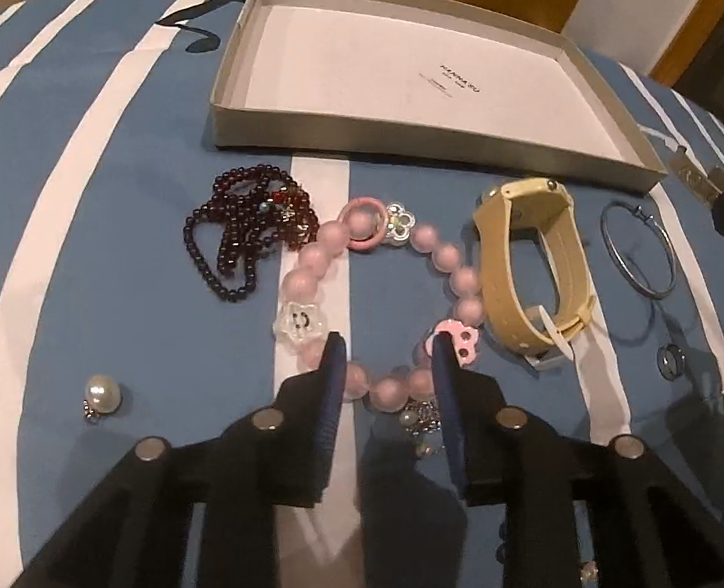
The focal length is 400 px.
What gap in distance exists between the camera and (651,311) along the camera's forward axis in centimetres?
18.8

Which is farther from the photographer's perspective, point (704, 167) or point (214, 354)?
point (704, 167)

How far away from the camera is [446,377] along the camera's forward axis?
0.10 meters

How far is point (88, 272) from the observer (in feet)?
0.45

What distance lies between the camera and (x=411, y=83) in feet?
0.76

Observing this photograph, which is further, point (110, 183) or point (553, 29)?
point (553, 29)

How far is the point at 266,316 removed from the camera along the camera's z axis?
0.484 feet

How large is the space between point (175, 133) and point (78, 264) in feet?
0.28

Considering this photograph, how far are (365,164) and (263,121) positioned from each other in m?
0.06

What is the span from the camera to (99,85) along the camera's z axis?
0.18m

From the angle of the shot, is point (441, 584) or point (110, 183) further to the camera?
point (110, 183)

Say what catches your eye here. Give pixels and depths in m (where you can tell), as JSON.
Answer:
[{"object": "white star charm", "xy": [298, 325], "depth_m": 0.143}, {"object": "pink ring charm", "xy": [362, 232]}, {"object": "loose pearl charm", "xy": [103, 395], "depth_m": 0.111}, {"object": "pink bead bracelet", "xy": [385, 389]}, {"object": "dark red bead strand", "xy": [247, 232]}, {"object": "shallow grey box", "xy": [423, 138], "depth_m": 0.181}]

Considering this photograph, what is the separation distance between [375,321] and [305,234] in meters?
0.05

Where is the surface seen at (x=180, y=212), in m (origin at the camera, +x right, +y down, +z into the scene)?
(-0.081, -0.034, 0.159)

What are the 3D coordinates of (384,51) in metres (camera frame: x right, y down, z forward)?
(0.014, -0.175, 0.246)

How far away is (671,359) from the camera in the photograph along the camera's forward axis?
17.5 centimetres

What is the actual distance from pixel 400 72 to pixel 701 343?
0.910ft

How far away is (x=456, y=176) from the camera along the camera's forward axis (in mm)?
198
